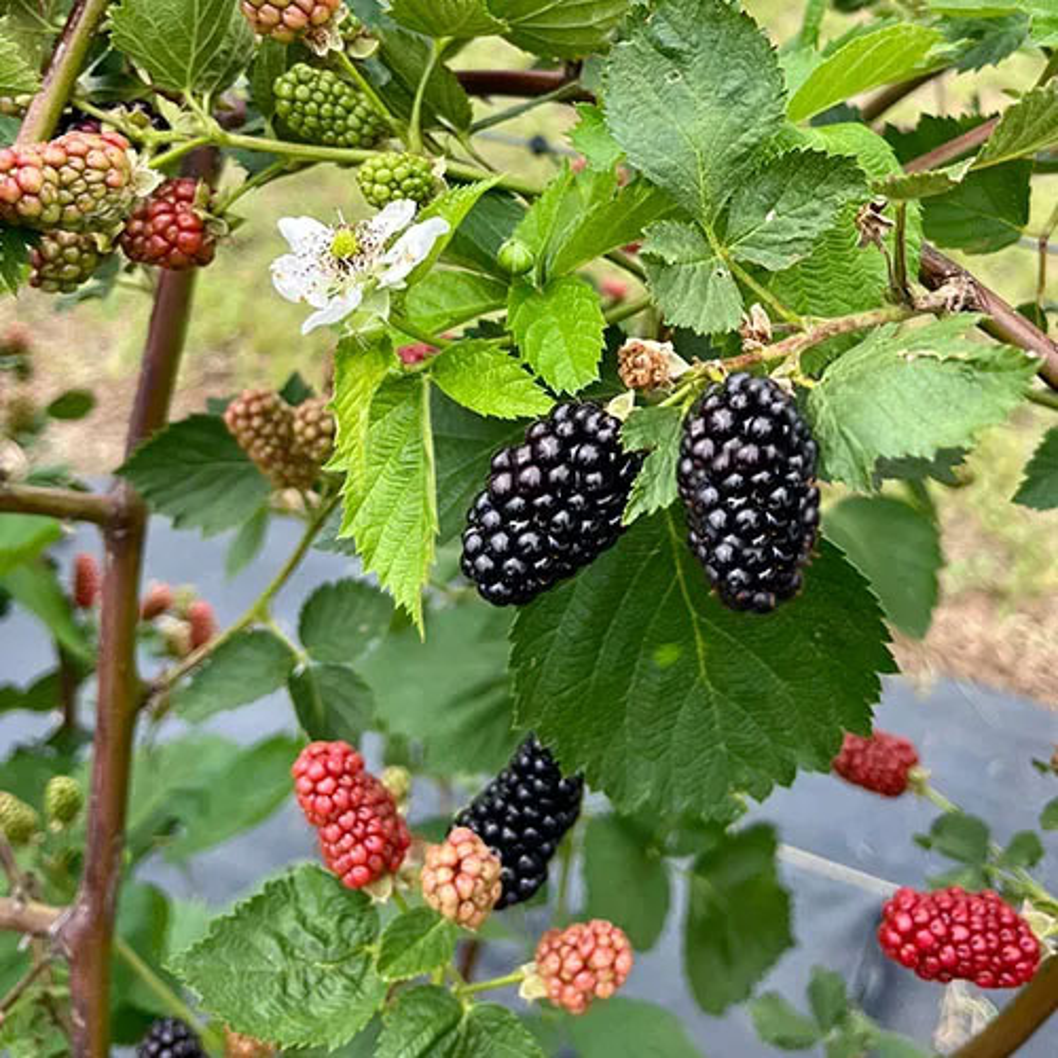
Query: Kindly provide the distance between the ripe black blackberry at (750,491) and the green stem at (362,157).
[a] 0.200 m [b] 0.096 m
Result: [b] 0.096 m
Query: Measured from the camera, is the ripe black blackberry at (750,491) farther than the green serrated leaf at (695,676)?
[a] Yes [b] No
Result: [b] No
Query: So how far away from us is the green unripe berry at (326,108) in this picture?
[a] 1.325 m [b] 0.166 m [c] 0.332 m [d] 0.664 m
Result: [c] 0.332 m
